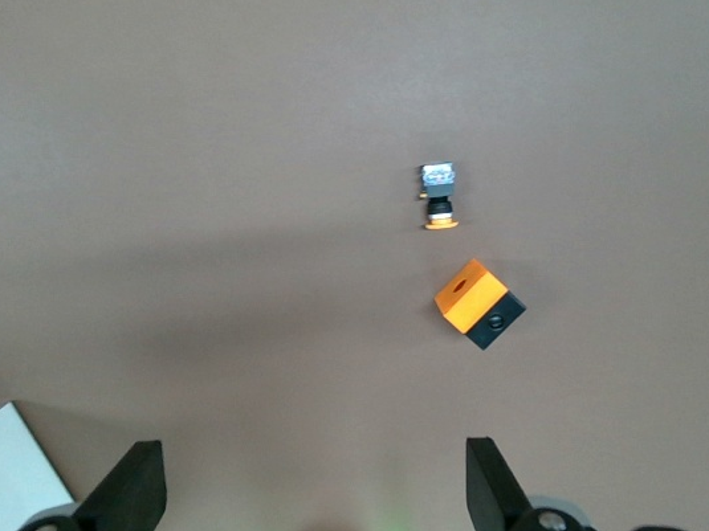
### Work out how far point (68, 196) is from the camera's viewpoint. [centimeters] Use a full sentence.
Point (68, 196) sits 62.2 cm from the camera.

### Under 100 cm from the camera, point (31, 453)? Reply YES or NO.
YES.

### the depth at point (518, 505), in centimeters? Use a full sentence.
The distance between the lens and point (518, 505) is 11.5 cm.

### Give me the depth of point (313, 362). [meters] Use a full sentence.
Along the camera's viewing axis, point (313, 362) is 0.672 m out.

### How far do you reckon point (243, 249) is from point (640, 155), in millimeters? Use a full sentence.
Point (640, 155) lies at a distance from point (243, 249) of about 495 mm.

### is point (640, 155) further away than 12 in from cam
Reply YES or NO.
YES.

